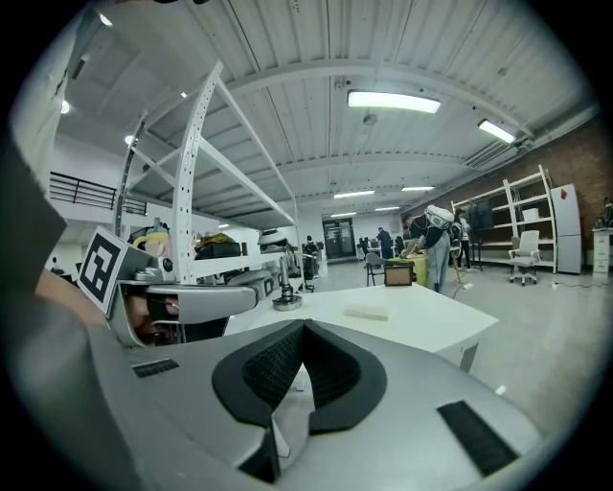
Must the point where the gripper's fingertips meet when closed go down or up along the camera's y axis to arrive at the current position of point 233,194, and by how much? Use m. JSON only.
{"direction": "up", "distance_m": 0.382}

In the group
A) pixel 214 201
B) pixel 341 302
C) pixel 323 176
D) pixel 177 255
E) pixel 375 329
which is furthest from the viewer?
pixel 323 176

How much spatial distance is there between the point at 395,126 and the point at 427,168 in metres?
2.235

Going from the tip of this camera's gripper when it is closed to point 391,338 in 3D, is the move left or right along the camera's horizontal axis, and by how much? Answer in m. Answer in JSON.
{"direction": "right", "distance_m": 0.236}

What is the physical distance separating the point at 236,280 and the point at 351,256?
158.52 inches

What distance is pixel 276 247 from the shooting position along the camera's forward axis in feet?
4.462

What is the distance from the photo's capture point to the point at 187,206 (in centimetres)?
32.5

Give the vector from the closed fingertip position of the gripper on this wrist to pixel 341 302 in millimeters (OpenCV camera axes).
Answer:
(171, 220, 543)

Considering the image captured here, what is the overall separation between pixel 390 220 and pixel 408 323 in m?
5.206

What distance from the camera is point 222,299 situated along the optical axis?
0.118m

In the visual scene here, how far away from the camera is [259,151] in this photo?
101.2 centimetres

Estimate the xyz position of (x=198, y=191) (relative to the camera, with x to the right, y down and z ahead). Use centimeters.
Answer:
(-63.5, -31.5, 70.7)

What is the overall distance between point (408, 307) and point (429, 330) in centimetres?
17.1

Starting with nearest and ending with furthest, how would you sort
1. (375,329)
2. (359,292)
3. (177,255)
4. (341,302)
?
(177,255) → (375,329) → (341,302) → (359,292)

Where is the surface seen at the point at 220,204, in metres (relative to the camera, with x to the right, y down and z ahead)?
(-0.648, -0.303, 0.978)

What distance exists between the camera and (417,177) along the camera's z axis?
3640 mm

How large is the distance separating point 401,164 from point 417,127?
1.337 m

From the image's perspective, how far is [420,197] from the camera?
428.3 cm

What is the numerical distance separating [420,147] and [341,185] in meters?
2.323

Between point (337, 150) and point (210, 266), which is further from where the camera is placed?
point (337, 150)

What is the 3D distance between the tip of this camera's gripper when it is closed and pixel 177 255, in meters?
0.365

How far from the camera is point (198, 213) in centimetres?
99.2

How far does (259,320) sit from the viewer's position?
567 millimetres

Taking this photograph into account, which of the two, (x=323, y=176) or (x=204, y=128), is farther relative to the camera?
(x=323, y=176)

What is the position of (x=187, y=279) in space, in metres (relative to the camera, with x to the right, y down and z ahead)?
(-0.307, 0.089, 0.305)

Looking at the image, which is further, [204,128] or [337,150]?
[337,150]

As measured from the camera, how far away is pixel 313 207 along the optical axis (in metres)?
4.633
